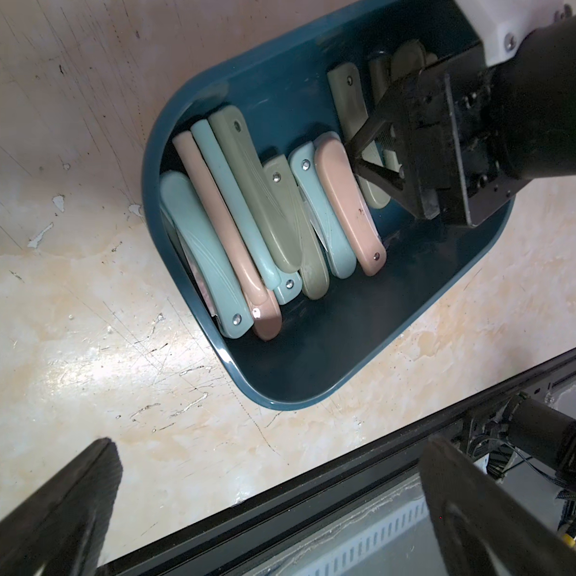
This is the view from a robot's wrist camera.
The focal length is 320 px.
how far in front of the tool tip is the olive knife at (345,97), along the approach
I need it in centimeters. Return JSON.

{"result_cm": 18.1}

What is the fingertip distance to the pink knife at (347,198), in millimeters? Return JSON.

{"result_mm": 167}

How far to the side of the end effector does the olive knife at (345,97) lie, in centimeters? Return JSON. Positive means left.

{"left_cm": -5.4}

